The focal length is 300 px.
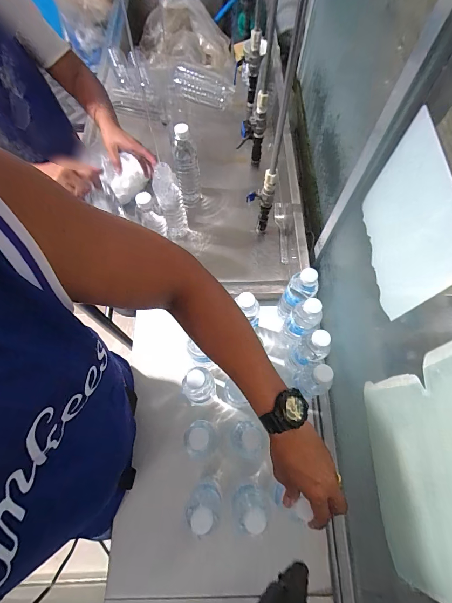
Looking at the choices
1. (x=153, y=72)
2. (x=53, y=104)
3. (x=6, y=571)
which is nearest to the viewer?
(x=6, y=571)

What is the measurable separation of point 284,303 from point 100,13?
1458 mm

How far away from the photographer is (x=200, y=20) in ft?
3.886

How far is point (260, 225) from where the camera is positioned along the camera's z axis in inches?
31.14

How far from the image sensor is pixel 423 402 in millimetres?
343

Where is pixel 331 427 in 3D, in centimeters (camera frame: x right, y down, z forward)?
(22.5, 26.8, 64.4)

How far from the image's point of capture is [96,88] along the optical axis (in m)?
0.717

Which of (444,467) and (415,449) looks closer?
(444,467)

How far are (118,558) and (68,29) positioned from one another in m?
1.833

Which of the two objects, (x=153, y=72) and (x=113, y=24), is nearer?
(x=153, y=72)

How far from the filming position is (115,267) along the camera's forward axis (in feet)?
1.085

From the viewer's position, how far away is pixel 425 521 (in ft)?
1.103

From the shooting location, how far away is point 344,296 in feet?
1.921

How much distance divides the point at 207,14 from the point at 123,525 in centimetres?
173.6

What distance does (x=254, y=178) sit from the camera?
0.942m

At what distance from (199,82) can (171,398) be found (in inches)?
37.39

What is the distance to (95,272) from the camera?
0.327 m

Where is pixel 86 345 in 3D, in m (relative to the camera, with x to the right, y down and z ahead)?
(-0.138, 0.044, 0.299)

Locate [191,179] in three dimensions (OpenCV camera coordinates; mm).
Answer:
(-89, -315, 787)

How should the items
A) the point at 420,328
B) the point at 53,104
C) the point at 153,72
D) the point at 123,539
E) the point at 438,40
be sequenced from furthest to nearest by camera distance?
1. the point at 153,72
2. the point at 53,104
3. the point at 123,539
4. the point at 420,328
5. the point at 438,40

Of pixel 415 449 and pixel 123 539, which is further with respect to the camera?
pixel 123 539

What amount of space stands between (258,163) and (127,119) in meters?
0.451

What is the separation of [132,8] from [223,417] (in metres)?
1.477
